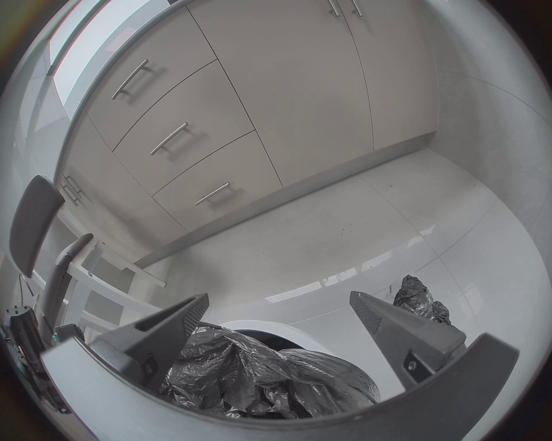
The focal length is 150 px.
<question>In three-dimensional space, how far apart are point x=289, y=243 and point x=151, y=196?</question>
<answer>From point x=289, y=243 to point x=151, y=196 it is 21.5 in.</answer>
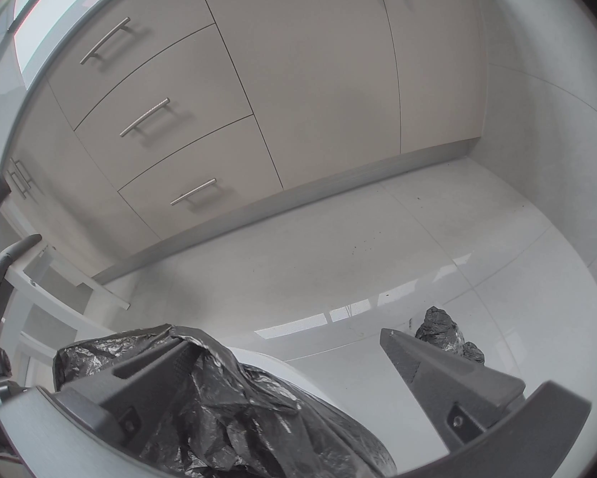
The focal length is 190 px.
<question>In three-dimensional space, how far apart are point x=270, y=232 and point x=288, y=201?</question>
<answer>From point x=270, y=232 to point x=288, y=201 it is 4.8 in.</answer>
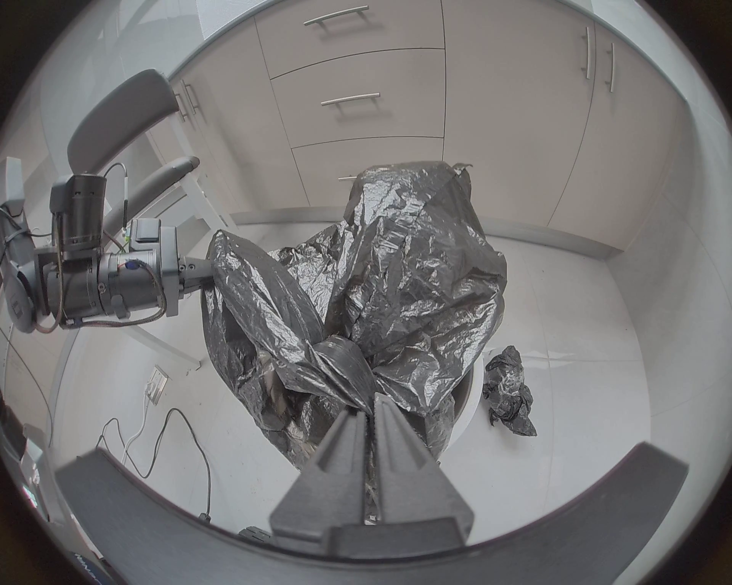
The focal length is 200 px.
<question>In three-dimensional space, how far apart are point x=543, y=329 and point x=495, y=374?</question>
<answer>From point x=543, y=329 to point x=495, y=374 it is 9.7 in.</answer>
